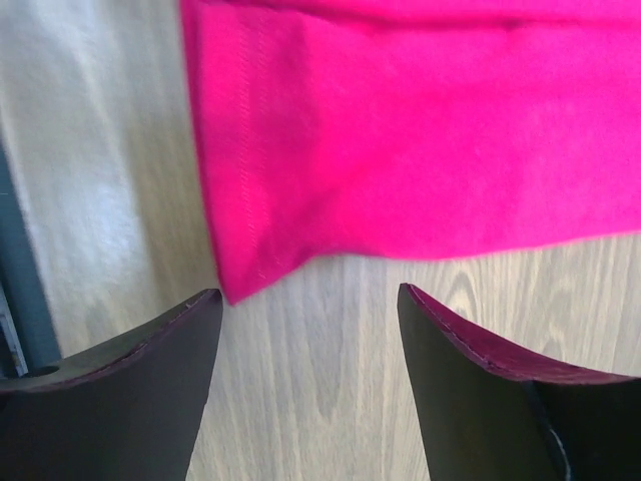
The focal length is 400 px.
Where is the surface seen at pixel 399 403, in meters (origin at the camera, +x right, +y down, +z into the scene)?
(0.042, 0.087, 0.215)

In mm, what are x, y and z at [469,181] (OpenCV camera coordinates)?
(69, -29, 184)

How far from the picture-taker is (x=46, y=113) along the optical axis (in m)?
0.13

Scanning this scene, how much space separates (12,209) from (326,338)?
13.4cm

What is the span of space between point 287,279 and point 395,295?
5.5cm

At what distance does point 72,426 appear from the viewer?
61 mm

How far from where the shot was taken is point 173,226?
0.505ft

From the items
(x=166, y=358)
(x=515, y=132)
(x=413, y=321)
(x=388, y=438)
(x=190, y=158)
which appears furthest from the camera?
(x=388, y=438)

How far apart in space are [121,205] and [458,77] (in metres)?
0.15

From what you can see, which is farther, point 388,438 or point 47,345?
point 388,438

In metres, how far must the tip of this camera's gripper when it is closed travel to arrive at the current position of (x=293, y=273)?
0.03

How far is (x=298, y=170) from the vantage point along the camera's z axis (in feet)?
0.53

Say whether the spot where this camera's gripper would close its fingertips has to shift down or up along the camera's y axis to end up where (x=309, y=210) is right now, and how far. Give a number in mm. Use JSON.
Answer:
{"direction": "up", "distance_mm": 33}

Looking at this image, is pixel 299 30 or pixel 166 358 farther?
pixel 299 30

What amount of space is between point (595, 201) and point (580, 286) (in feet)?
0.17

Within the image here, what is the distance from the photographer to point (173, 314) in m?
0.11

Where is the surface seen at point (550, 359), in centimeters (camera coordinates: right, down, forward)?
(4.6, 2.3, 7.9)

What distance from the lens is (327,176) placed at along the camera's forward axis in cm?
16.5

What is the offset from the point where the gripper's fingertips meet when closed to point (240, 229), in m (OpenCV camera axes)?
(-0.028, -0.025, 0.011)

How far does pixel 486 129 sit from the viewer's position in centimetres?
17.8

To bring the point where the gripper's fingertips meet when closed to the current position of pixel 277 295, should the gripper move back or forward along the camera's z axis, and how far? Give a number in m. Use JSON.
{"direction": "forward", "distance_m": 0.026}

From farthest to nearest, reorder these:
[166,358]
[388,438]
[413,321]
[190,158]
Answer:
[388,438] > [190,158] > [413,321] > [166,358]

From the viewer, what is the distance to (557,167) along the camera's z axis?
0.20 m

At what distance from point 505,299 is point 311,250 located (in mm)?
116

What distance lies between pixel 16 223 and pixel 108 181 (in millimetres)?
34

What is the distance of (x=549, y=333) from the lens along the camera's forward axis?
0.23 m

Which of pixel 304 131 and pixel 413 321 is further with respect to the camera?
pixel 304 131
